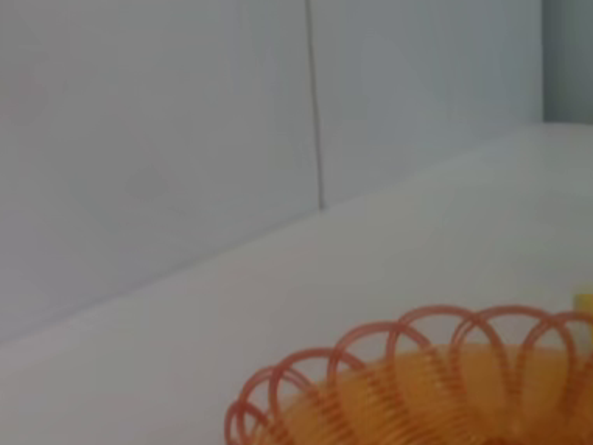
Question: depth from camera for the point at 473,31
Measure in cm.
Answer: 89.2 cm

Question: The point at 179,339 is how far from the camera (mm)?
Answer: 541 mm

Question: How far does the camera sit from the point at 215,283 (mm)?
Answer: 622 mm

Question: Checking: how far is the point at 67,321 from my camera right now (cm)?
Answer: 57.8 cm

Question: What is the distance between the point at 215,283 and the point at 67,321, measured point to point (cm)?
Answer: 10.0 cm

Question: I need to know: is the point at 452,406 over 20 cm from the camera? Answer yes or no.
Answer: yes

